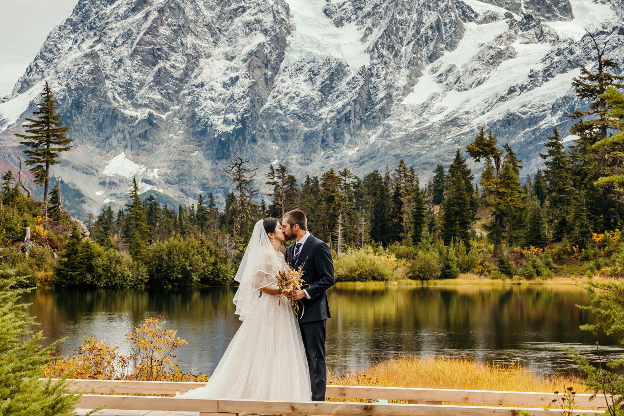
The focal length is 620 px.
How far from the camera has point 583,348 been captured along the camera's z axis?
20.4 metres

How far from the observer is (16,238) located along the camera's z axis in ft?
158

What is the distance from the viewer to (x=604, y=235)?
2003 inches

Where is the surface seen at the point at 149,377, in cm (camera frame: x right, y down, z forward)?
(-299, 315, 1137)

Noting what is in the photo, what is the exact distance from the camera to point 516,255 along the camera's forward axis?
58007 millimetres

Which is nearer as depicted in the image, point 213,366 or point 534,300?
point 213,366

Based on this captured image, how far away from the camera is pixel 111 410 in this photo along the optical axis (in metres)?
6.80

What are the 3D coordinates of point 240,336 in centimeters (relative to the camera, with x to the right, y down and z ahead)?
(-86, 156, 743)

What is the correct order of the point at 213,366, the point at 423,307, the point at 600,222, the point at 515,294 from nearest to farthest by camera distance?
the point at 213,366 → the point at 423,307 → the point at 515,294 → the point at 600,222

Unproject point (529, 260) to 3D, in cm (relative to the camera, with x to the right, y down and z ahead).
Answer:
(1899, 467, 5368)

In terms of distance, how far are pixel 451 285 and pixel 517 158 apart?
62.8ft

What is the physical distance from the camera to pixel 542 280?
170 feet

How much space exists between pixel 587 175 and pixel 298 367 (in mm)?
56679

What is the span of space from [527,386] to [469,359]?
7276 millimetres

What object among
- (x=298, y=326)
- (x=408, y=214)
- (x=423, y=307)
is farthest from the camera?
(x=408, y=214)

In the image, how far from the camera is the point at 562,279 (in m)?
51.4

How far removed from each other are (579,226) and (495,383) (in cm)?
4574

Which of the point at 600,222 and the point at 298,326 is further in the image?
the point at 600,222

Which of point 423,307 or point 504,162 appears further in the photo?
point 504,162

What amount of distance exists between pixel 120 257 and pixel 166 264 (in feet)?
15.1

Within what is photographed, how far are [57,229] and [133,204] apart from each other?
85.0ft

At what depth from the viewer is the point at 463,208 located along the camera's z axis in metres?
64.3

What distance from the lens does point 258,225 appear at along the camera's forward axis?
7760mm
